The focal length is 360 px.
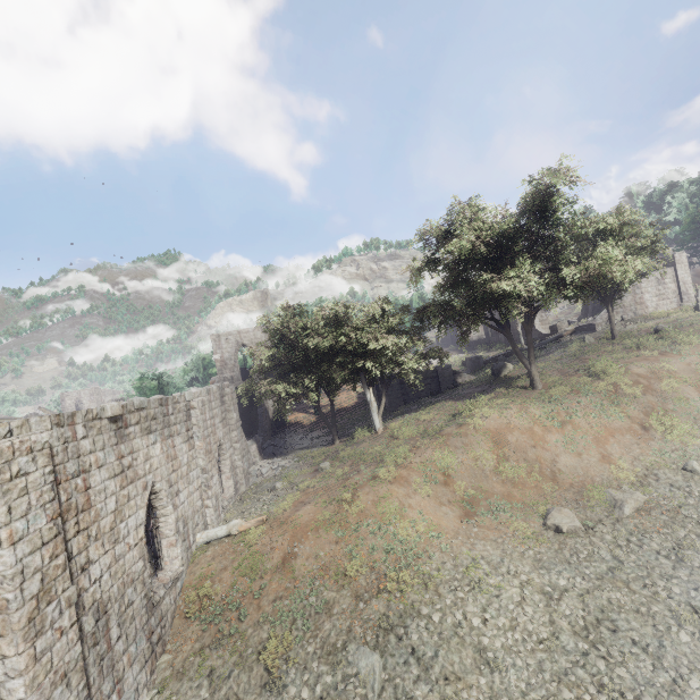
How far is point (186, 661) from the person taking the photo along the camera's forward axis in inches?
401

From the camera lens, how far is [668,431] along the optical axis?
1674 cm

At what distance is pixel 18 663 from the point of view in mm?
6148

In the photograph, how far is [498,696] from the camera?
27.6 ft

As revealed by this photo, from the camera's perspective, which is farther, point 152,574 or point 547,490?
point 547,490

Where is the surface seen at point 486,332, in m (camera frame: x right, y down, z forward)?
(19.81, -2.41, 53.04)

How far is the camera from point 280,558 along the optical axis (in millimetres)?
12616

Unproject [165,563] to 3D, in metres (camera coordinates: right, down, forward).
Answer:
(-6.26, 7.23, 12.23)

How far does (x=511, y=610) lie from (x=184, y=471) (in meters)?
12.0

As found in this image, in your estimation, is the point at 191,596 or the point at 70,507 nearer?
the point at 70,507

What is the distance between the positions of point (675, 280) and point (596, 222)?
2366 centimetres

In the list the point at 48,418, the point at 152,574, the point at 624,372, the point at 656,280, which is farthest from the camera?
the point at 656,280

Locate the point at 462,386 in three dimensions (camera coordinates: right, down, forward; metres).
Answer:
(9.01, 2.95, 29.22)

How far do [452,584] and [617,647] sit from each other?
4.12 m

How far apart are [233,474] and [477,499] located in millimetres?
12932

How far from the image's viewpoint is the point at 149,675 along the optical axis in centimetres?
970

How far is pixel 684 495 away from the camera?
45.6 ft

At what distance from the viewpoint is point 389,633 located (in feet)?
32.9

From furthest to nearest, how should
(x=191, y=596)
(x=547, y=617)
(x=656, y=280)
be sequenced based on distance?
1. (x=656, y=280)
2. (x=191, y=596)
3. (x=547, y=617)

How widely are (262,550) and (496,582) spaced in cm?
765

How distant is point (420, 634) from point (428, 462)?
7.17 meters

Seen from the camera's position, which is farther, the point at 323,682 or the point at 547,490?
the point at 547,490

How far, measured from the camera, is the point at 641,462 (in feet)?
51.7
